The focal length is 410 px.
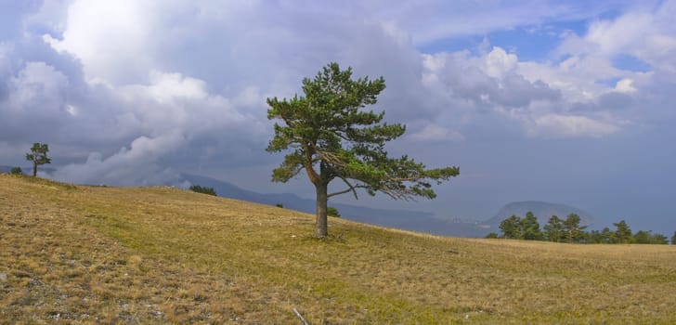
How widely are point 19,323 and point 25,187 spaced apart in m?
36.6

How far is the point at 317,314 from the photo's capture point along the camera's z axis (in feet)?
46.0

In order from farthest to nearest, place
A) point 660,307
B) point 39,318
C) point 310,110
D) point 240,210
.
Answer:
point 240,210, point 310,110, point 660,307, point 39,318

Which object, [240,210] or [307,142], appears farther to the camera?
[240,210]

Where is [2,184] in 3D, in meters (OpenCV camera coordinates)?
(-31.64, 2.06, 38.25)

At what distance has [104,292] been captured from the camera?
1323 cm

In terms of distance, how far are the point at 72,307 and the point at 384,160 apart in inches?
857

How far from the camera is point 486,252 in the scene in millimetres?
37125

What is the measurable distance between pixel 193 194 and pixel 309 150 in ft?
140

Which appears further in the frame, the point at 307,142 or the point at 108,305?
the point at 307,142

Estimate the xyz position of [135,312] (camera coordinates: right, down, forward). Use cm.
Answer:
(-602, 445, 1205)

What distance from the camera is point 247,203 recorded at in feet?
205

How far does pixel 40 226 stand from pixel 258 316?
1624 cm

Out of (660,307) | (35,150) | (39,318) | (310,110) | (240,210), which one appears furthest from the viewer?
(35,150)

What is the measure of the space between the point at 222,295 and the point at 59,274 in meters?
5.73

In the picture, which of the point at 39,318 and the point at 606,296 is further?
the point at 606,296

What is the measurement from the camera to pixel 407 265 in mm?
25516

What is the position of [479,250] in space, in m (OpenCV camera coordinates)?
(13.33, 8.26, 38.19)

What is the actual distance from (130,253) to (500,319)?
1661 centimetres

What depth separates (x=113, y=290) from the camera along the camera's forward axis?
13.7 m

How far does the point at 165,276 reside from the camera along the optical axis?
1641 cm

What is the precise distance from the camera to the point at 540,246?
171 feet

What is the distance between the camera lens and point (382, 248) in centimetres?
3009
